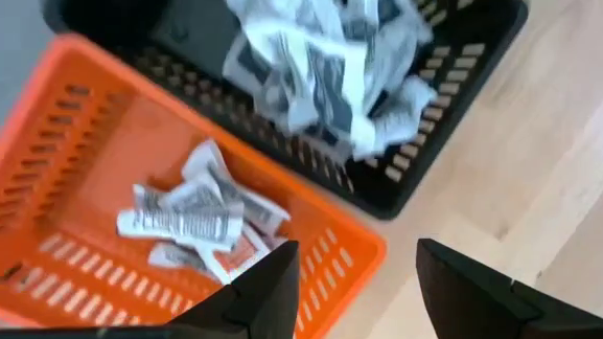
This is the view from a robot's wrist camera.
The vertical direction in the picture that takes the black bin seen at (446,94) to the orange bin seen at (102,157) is down.
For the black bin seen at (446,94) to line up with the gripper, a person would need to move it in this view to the left.
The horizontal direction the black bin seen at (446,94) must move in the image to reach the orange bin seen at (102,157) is left.
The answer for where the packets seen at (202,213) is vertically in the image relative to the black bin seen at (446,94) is down.
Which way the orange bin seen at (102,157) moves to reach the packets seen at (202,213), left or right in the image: right.
